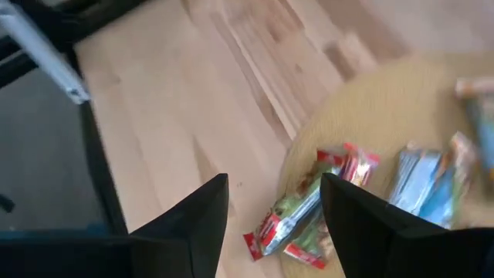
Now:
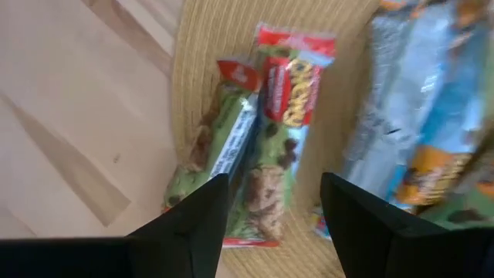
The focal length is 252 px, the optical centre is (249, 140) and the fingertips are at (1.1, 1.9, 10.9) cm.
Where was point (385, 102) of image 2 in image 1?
[403, 190]
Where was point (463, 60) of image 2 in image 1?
[443, 182]
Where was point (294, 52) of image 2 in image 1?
[360, 155]
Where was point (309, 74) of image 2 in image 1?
[366, 167]
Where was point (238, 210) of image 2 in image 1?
[309, 230]
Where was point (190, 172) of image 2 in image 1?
[293, 198]
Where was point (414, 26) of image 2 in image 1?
[420, 160]
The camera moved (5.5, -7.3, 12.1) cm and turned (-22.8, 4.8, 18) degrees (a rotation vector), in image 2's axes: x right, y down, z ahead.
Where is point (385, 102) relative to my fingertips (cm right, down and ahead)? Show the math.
In image 1: (403, 190)
Lens distortion: small
With the camera's turn undone = (403, 190) rotated by (22.8, -4.8, -18) degrees = (373, 43)
Disparity in y = 43 - 102 = -59 px
Pixels from centre = 43 - 140 = -97 px
Depth = (focal length × move down - pixels from centre × move ahead) / disparity = (252 × (-7.3) - (-97) × 12.1) / (-59) = (-1839.6 - (-1173.7)) / (-59) = -665.9 / (-59) = 11.3 cm
Right of the camera = (x - centre x) × depth / focal length = (385 - 249) × 11.3 / 252 = 6.1 cm
Down from the camera = (y - centre y) × depth / focal length = (102 - 140) × 11.3 / 252 = -1.7 cm
From the fingertips = (right, down, depth) - fingertips = (6.1, -1.7, 11.3) - (1.1, 1.9, 10.9) = (5.0, -3.6, 0.4) cm
Between the fingers? no
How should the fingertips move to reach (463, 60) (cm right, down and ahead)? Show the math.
In image 1: (443, 182)
Lens distortion: small
With the camera's turn undone = (443, 182) rotated by (22.8, -4.8, -18) degrees = (409, 22)
Disparity in x = 409 - 463 = -54 px
Pixels from centre = 409 - 249 = 160 px
Depth = (focal length × move right - pixels from centre × move ahead) / disparity = (252 × 5.5 - 160 × 12.1) / (-54) = (1386 - 1936) / (-54) = -550 / (-54) = 10.2 cm
Right of the camera ≈ 8.8 cm
Down from the camera ≈ -3.3 cm
From the fingertips = (right, down, depth) - fingertips = (8.8, -3.3, 10.2) - (1.1, 1.9, 10.9) = (7.7, -5.2, -0.7) cm
Between the fingers? no
